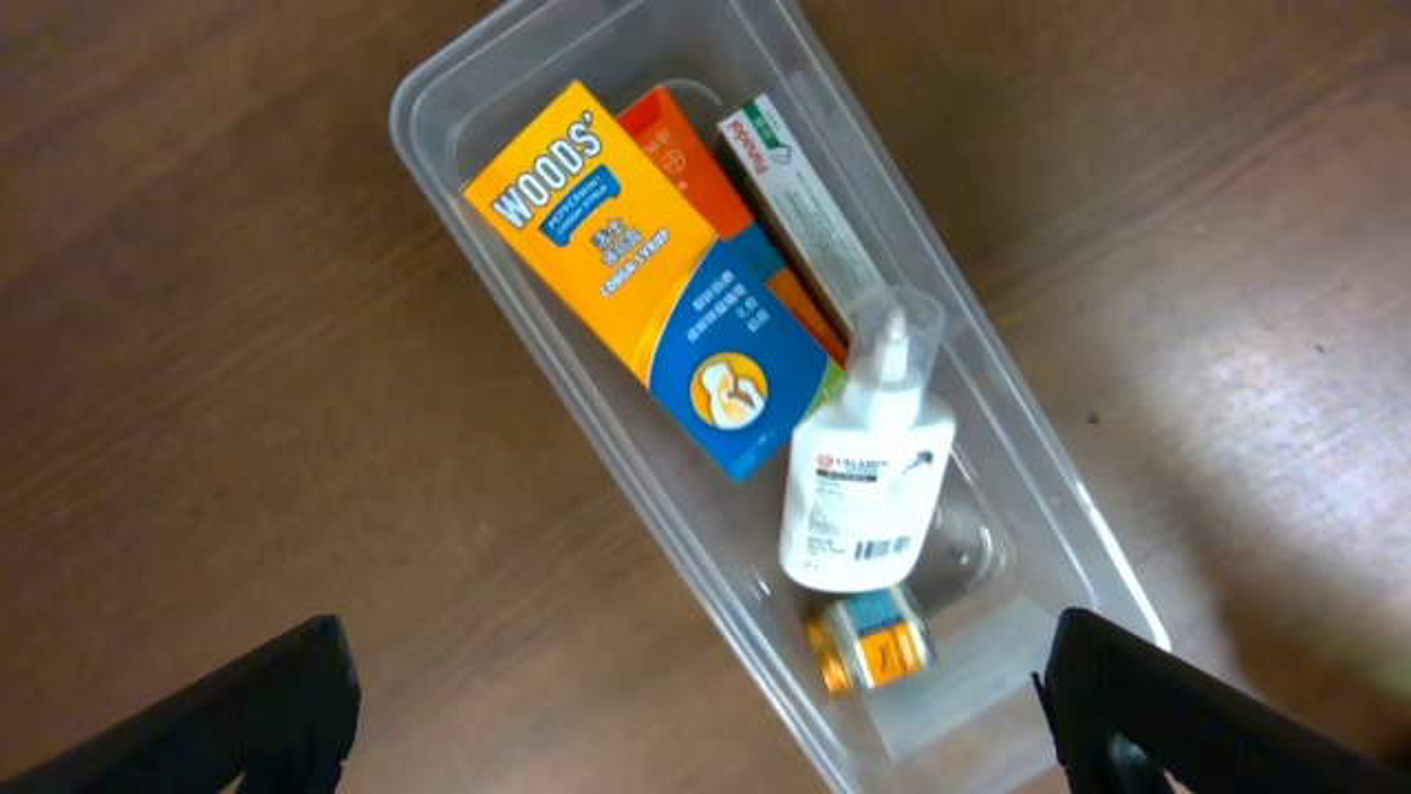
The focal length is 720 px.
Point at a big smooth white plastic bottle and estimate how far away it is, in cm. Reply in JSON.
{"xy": [869, 453], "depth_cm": 26.9}
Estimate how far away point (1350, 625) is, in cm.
36.3
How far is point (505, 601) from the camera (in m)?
0.346
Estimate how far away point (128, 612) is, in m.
0.341
